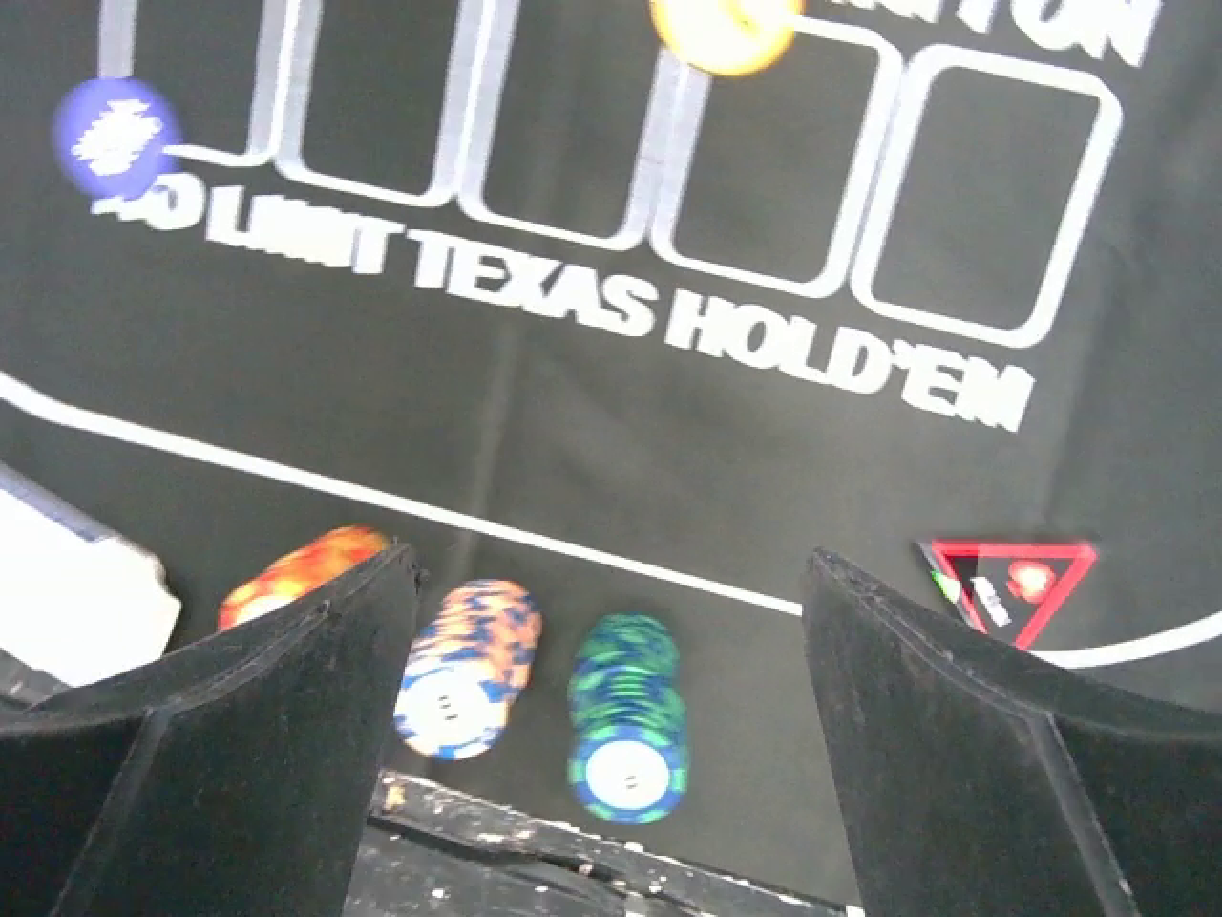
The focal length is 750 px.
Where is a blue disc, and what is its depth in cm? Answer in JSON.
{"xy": [117, 125], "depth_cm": 30.9}
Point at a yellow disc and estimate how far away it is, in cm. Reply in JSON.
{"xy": [718, 37], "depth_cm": 27.5}
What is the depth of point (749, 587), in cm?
31.5
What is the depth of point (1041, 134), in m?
0.27
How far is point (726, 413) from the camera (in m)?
0.30
